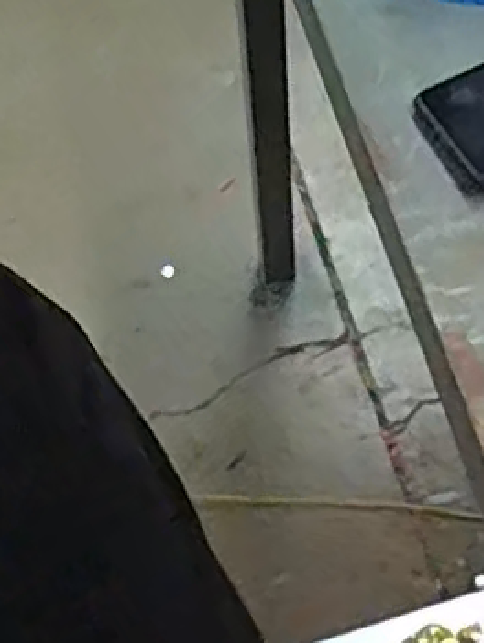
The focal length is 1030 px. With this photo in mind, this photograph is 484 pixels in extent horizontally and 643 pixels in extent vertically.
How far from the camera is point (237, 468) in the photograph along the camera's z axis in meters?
1.133

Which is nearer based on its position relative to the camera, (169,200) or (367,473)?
(367,473)

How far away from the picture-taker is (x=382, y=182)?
52.7cm

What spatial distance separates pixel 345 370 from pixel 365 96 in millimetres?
655

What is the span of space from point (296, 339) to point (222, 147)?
2.018ft

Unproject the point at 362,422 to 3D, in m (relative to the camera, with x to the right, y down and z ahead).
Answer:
(0.136, 0.114, 1.161)

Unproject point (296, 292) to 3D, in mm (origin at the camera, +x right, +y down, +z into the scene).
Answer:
(65, -35, 1235)

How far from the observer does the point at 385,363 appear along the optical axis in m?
1.197

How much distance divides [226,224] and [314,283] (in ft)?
0.470

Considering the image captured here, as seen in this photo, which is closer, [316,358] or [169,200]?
[316,358]

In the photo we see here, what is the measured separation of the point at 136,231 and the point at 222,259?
0.438m

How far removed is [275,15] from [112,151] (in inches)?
26.24

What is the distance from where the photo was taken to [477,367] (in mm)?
456

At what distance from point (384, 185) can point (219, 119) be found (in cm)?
122.8

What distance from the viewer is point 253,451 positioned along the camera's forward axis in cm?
114.2

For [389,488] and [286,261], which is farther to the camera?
[286,261]

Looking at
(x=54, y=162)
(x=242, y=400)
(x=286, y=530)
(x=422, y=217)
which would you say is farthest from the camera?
(x=54, y=162)

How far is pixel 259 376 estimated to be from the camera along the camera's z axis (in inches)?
46.98

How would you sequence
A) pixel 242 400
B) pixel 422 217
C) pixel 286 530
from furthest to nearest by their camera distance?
1. pixel 242 400
2. pixel 286 530
3. pixel 422 217

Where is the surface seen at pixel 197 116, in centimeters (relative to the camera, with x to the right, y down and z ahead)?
(-7.6, -34.5, 171.9)

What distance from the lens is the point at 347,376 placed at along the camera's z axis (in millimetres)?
1186

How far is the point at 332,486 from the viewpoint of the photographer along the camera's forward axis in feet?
3.733

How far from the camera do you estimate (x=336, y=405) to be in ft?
3.839
